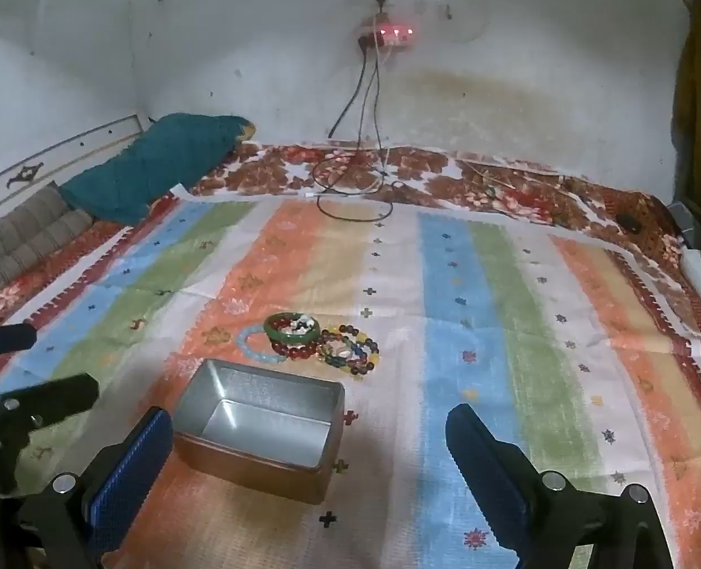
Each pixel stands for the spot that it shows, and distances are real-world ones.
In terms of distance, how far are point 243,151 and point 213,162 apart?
12.9cm

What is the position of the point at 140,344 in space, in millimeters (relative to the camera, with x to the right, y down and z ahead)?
(-283, 76, 399)

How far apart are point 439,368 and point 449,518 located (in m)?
0.18

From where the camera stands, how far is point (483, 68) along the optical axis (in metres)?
0.86

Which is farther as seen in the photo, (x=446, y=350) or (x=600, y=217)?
(x=600, y=217)

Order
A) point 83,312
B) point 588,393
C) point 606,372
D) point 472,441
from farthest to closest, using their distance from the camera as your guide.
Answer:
point 83,312 > point 606,372 > point 588,393 > point 472,441

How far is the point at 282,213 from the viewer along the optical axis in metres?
0.75

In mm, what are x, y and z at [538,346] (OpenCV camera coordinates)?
(270, 81, 434)

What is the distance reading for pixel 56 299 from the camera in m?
0.47

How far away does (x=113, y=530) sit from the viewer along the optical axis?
0.05m

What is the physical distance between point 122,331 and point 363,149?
0.90m

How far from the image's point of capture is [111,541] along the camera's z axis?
0.166 feet

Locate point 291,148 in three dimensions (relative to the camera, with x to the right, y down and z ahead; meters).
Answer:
(-0.189, -0.459, 1.085)

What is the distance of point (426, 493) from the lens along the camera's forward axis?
263 millimetres

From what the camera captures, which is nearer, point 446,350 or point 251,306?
point 446,350

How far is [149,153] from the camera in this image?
836 millimetres

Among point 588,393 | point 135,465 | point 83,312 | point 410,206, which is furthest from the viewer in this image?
point 410,206

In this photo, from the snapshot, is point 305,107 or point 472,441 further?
point 305,107

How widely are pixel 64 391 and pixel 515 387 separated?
42.8cm

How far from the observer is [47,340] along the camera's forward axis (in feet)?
1.25

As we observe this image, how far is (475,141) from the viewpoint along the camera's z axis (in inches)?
39.38

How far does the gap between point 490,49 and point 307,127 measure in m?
0.67

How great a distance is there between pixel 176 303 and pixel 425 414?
38.5 centimetres
